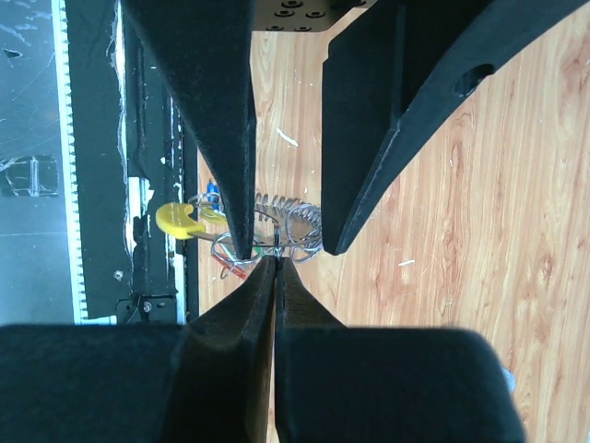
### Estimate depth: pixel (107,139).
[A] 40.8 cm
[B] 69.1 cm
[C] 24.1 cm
A

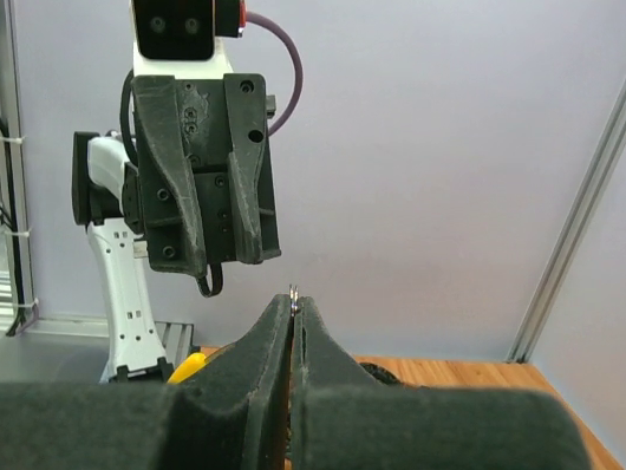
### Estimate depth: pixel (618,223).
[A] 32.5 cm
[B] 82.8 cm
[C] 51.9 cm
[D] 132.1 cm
B

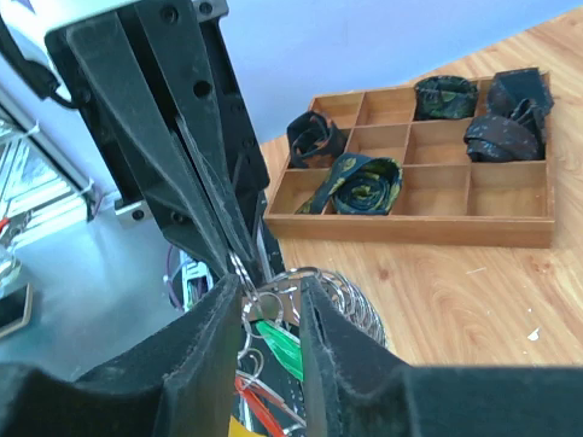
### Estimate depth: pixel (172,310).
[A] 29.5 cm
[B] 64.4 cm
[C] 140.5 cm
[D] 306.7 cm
B

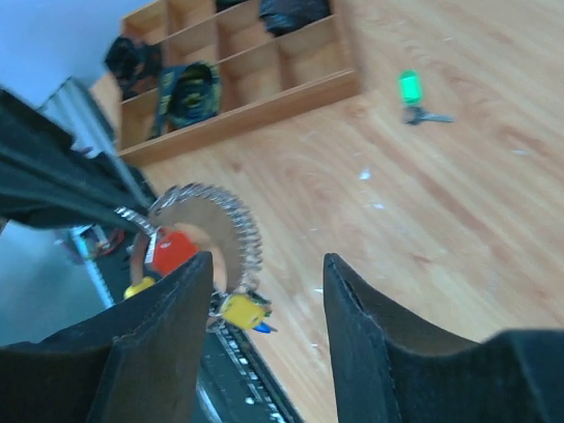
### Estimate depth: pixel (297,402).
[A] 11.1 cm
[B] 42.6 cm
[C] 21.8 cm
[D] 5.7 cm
B

